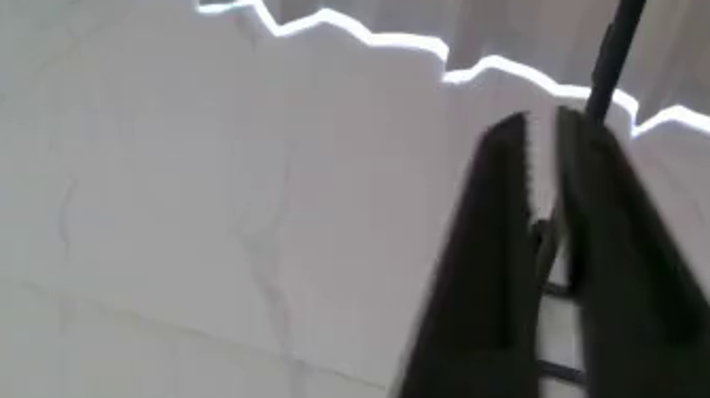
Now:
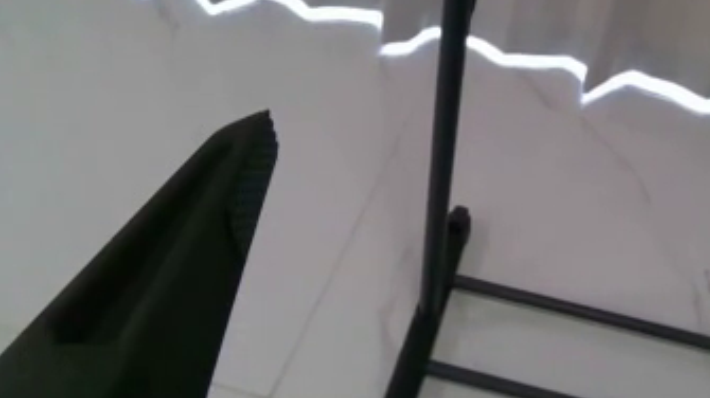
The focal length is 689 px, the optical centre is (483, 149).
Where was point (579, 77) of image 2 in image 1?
[630, 110]
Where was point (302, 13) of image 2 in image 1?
[363, 38]
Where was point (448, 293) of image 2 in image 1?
[540, 298]
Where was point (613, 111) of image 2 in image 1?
[660, 142]
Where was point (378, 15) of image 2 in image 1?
[440, 43]
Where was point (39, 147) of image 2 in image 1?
[142, 156]
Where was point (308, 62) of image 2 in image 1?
[380, 83]
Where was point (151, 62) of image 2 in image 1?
[234, 77]
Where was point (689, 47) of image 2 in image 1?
out of view
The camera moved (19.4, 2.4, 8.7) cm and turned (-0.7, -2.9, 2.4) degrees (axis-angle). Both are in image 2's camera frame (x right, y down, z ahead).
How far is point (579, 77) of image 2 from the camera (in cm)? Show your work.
Same point in image 1: (630, 110)
Lens distortion: small
With the camera's turn undone = (630, 110) rotated by (0.7, 2.9, -2.4) degrees = (665, 94)
Parallax in x = 665 − 579 = 86 px
Pixels from centre = 665 − 483 = 182 px
Depth = (focal length × move right − pixels from centre × move ahead) ÷ parallax = (689 × 19.4 − 182 × 8.7) ÷ 86 = (13366.6 − 1583.4) ÷ 86 = 11783.2 ÷ 86 = 137.0 cm
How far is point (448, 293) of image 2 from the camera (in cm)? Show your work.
Same point in image 1: (540, 298)
Lens distortion: small
With the camera's turn undone = (540, 298) rotated by (0.7, 2.9, -2.4) degrees = (581, 287)
Parallax in x = 581 − 448 = 133 px
Pixels from centre = 581 − 483 = 98 px
Depth = (focal length × move right − pixels from centre × move ahead) ÷ parallax = (689 × 19.4 − 98 × 8.7) ÷ 133 = (13366.6 − 852.6) ÷ 133 = 12514 ÷ 133 = 94.1 cm
